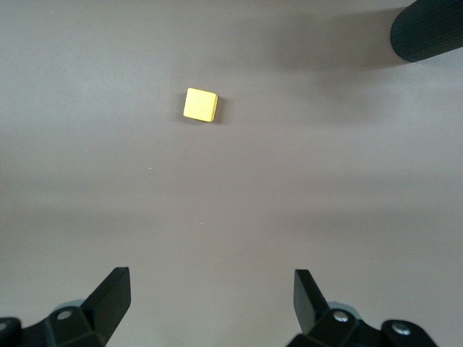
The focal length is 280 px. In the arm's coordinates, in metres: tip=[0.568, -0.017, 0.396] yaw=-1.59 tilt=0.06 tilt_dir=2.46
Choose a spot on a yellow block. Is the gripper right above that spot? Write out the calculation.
Yellow block: at (201, 103)
Going straight down, the gripper lands at: (233, 171)
Gap right in the picture ≈ -0.054 m
Gap up in the picture ≈ 0.128 m
Picture right, in the arm's axes = (cos(yaw), sin(yaw)) = (cos(-1.59), sin(-1.59)) = (-0.019, -1.000)
Picture up, in the arm's axes = (-sin(yaw), cos(yaw)) = (1.000, -0.019)
Move = gap right * picture right + gap up * picture up = -0.054 * (-0.019, -1.000) + 0.128 * (1.000, -0.019) = (0.129, 0.052) m
Target = tip + move = (0.568, -0.017) + (0.129, 0.052) = (0.697, 0.035) m
Distance to move = sqrt(0.129^2 + 0.052^2) = 0.139 m
Lined up (within 0.02 m)? 0.139 >= 0.02, so no
